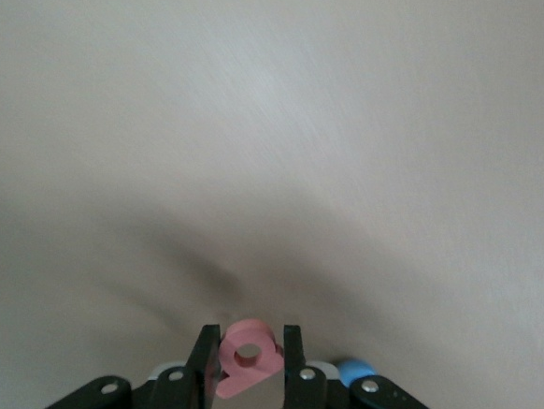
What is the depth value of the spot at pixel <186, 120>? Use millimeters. Its depth is about 182 mm.
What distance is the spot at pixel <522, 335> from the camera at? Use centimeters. Estimated at 18.9 cm.
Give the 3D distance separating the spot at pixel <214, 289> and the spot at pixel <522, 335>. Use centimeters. The distance is about 16.5 cm.
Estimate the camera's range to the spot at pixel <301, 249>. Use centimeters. The depth is 18.7 cm.
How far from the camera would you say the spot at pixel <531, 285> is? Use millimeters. The spot at pixel <531, 285> sits about 187 mm away.
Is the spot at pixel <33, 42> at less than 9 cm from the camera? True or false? False
